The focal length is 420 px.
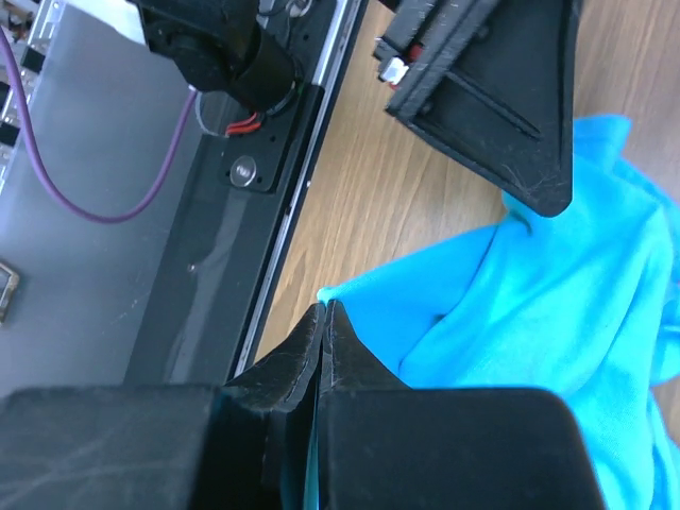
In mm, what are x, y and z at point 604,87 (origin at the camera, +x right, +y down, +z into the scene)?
(171, -111, 270)

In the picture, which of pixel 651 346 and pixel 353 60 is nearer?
pixel 651 346

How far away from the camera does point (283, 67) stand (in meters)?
0.353

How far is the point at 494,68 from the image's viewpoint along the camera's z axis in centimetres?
15.2

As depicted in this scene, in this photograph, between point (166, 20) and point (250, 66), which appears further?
point (250, 66)

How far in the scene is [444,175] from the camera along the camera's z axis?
310 millimetres

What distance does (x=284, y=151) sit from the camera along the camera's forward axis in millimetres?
375

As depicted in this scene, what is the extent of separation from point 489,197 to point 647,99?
10.9cm

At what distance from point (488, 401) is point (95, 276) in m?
0.535

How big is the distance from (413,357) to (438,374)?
1.7 centimetres

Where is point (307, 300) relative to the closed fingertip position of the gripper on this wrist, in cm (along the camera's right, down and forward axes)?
(-2.3, 1.5, 19.6)

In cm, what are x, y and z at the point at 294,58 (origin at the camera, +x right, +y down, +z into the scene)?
(-4.3, -18.1, 38.0)

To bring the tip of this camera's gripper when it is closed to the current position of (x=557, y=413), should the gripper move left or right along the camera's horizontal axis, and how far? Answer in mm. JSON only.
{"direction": "right", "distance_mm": 22}

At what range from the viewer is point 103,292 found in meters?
0.467

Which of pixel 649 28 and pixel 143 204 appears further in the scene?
pixel 143 204

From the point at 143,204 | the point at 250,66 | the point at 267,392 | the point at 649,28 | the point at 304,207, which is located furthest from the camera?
the point at 143,204

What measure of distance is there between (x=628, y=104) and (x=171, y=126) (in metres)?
0.423

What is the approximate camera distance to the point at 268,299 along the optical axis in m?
0.368

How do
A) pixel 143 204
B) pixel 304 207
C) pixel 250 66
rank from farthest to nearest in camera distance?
pixel 143 204
pixel 304 207
pixel 250 66

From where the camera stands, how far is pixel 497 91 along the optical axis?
156 millimetres

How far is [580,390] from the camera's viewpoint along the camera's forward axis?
0.219 meters

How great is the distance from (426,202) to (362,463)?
0.967ft

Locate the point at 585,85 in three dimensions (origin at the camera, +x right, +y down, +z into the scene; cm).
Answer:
(16.2, -11.5, 27.6)

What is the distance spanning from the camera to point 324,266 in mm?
344

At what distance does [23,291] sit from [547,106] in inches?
24.93

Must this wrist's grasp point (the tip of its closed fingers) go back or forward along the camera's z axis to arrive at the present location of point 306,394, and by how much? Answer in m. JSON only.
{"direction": "back", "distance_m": 0.077}

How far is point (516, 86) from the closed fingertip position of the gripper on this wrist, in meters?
0.108
